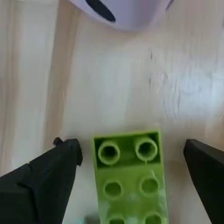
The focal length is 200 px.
Question: Tell me how far the end effector's fingertips are from the pale purple die at [123, 11].
Answer: 2.6 inches

Question: how far to the green brick at [129, 177] from the fingertips
Answer: 1.0 inches

